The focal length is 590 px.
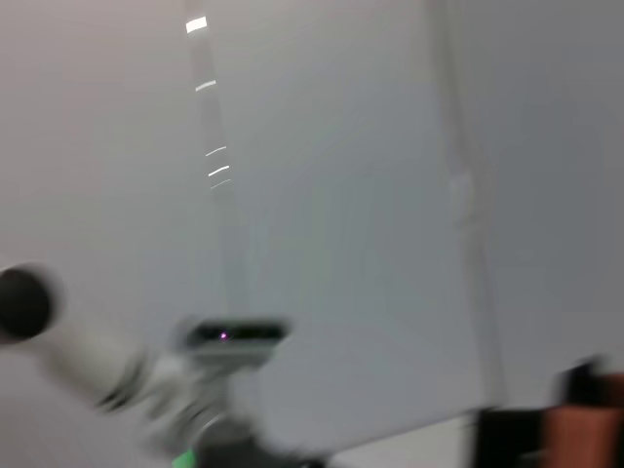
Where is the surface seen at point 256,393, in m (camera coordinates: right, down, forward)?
(-0.092, 0.234, 0.877)

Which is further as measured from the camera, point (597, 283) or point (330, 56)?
point (330, 56)

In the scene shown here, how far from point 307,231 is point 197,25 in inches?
13.79

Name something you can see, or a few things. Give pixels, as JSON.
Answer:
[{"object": "bag", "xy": [546, 434]}]

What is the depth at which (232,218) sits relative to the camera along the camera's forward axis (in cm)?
88.7

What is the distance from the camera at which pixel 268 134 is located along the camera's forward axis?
904mm

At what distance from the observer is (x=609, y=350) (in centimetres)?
76.4

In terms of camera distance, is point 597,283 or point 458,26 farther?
point 458,26

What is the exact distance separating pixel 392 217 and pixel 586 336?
12.58 inches

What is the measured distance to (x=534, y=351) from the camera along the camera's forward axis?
2.786ft

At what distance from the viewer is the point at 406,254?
0.93m

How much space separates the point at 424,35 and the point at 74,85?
54.1 cm

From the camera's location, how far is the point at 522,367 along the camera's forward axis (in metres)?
0.87

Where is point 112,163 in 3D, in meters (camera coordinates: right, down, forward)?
(-0.299, -0.104, 0.862)

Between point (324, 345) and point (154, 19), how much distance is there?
55.0 cm

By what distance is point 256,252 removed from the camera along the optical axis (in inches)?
35.05

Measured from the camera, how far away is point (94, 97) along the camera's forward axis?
34.00 inches
